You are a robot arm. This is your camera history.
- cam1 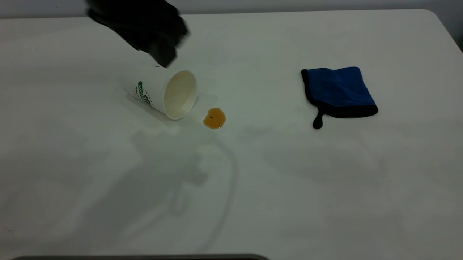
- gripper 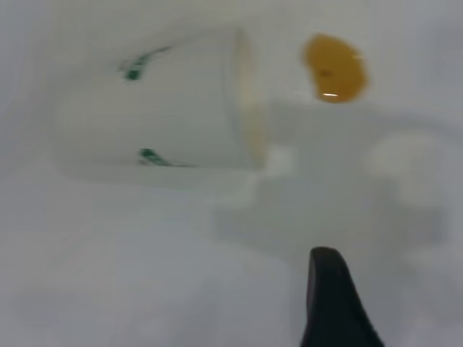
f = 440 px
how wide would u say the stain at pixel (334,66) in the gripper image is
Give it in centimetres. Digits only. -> 3.8
